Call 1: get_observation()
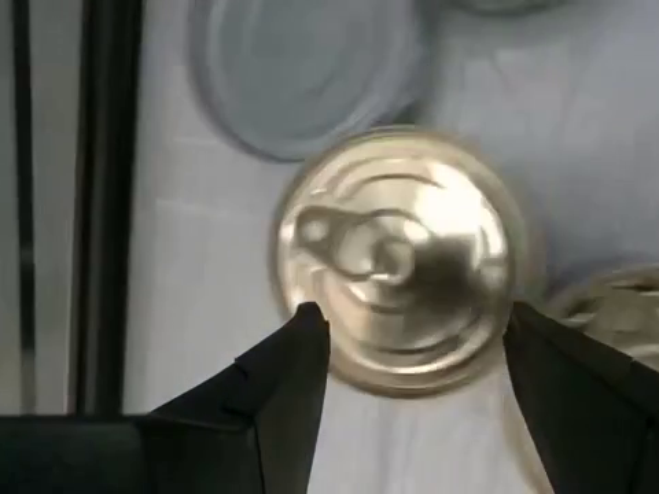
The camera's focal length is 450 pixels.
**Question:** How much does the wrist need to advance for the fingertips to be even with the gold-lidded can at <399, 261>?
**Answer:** 2.3cm

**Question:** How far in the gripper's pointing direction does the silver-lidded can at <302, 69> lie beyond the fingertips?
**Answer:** 7.1cm

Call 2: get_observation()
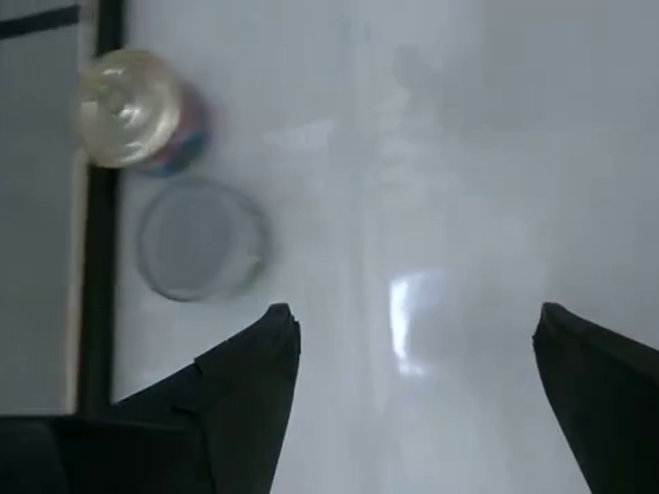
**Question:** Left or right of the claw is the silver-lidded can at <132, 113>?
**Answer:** left

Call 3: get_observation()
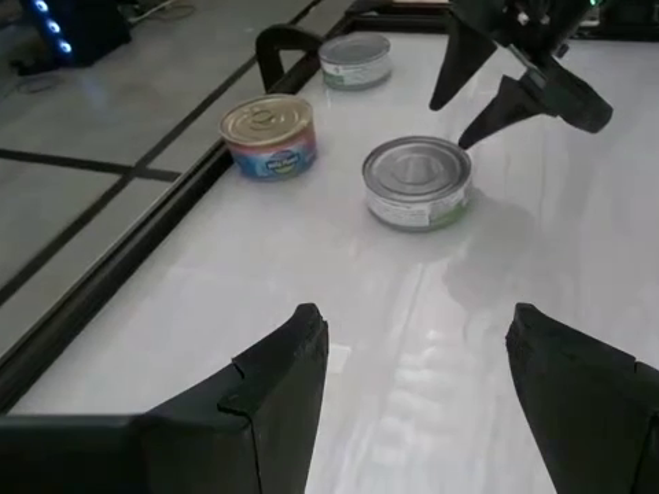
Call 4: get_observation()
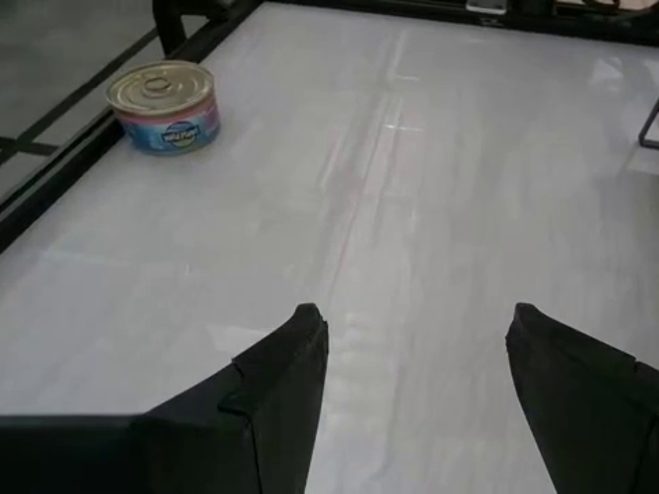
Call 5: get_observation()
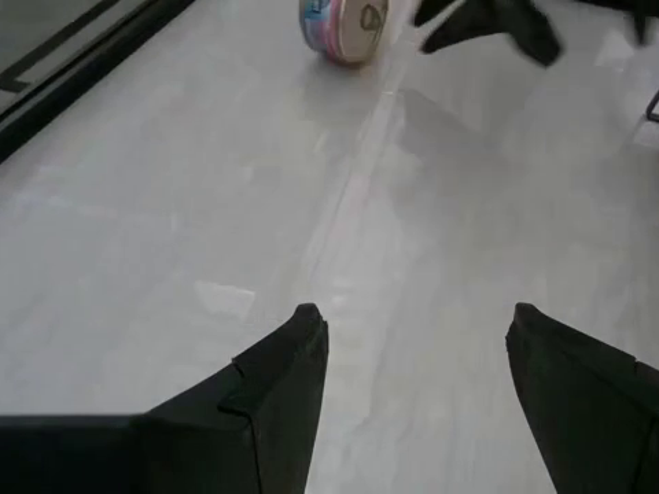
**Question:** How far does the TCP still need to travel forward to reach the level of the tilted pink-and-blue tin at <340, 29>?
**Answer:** 31.5cm

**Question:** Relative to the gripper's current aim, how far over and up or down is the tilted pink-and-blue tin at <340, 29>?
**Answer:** left 4.0cm / up 10.4cm

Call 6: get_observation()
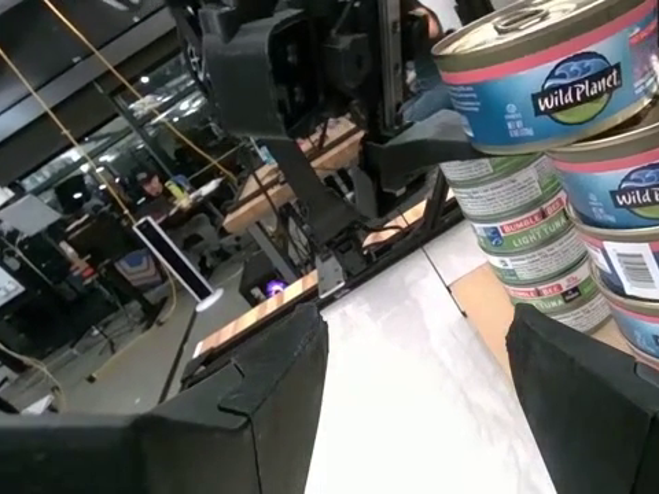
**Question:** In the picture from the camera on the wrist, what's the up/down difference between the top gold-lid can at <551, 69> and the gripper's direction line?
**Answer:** up 6.3cm

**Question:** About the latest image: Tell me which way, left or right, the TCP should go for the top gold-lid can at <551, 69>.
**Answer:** right

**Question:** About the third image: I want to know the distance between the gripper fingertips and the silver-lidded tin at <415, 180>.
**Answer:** 25.5cm

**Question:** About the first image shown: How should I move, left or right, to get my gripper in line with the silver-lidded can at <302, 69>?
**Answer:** left

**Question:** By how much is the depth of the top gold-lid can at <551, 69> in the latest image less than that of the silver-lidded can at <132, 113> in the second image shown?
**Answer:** 14.5cm

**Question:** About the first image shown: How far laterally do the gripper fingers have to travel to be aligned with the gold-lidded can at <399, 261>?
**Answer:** left 0.3cm

